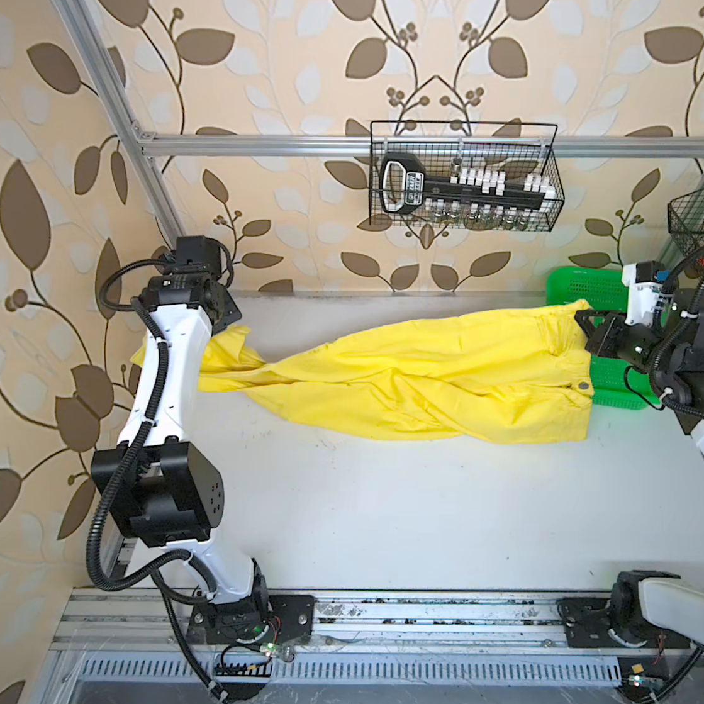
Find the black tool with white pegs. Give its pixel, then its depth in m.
(406, 185), 0.857 m
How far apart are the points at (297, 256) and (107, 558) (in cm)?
75.3
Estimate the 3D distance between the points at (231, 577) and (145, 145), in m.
0.823
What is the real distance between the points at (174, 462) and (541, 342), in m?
0.617
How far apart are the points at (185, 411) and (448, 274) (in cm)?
85.4
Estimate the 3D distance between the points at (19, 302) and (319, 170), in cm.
58.4
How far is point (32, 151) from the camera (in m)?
0.697
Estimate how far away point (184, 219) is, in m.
1.090
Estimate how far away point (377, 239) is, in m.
1.125
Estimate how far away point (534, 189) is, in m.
0.842
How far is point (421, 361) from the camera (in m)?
0.987
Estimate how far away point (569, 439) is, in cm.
92.4
